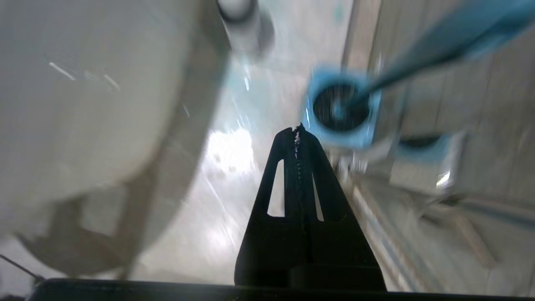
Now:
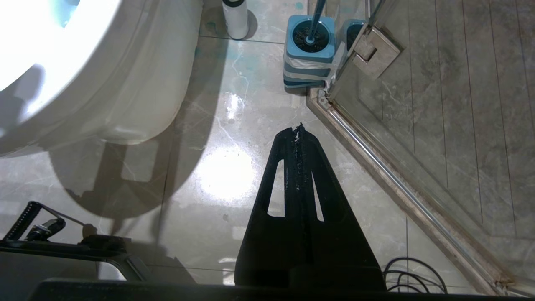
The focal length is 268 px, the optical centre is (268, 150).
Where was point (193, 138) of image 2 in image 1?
[170, 189]
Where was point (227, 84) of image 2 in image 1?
[220, 120]
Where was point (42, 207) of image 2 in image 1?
out of view
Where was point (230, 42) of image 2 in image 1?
[234, 61]
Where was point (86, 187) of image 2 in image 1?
[37, 231]
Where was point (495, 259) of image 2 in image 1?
out of view
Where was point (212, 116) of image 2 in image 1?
[195, 162]
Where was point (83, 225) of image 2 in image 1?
[33, 277]
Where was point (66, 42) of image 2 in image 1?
out of view
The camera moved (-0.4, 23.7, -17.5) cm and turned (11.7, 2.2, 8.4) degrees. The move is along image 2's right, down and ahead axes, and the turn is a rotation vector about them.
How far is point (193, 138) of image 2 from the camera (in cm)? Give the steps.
In image 1: (170, 189)
Lens distortion: small
Without the rotation = (170, 189) rotated by (-11.7, -2.2, -8.4) degrees = (163, 264)
Disparity in y = 264 − 138 = 126 px
Pixels from centre = 264 − 150 = 114 px
Depth = (focal length × move down − pixels from centre × move ahead) ÷ disparity = (268 × 23.7 − 114 × (-17.5)) ÷ 126 = (6351.6 − (-1995)) ÷ 126 = 8346.6 ÷ 126 = 66.2 cm
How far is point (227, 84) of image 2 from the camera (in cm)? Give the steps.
In image 1: (220, 120)
Lens distortion: small
Without the rotation = (220, 120) rotated by (-11.7, -2.2, -8.4) degrees = (209, 183)
Disparity in y = 183 − 84 = 99 px
Pixels from centre = 183 − 150 = 33 px
Depth = (focal length × move down − pixels from centre × move ahead) ÷ disparity = (268 × 23.7 − 33 × (-17.5)) ÷ 99 = (6351.6 − (-577.5)) ÷ 99 = 6929.1 ÷ 99 = 70.0 cm
